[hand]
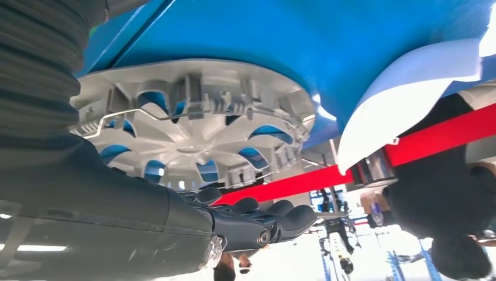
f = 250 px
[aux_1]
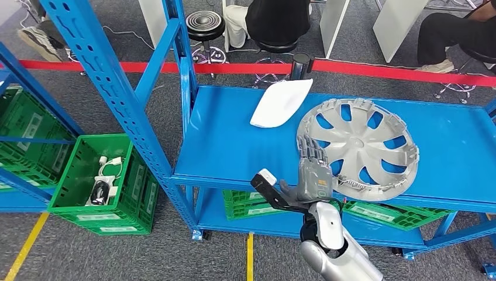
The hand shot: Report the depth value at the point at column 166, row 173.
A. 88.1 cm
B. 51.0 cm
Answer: B
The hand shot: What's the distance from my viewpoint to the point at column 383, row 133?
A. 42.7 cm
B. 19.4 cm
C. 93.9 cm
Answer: A
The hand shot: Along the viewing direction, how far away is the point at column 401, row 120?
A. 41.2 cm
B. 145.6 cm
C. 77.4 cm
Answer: A
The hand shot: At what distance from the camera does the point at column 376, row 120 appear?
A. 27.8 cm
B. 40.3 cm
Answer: B
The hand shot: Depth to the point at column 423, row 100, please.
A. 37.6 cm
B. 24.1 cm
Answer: A
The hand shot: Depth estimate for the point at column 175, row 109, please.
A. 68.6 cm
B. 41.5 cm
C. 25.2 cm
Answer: C
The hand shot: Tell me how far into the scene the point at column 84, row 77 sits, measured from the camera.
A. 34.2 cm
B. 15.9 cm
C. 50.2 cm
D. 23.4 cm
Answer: D
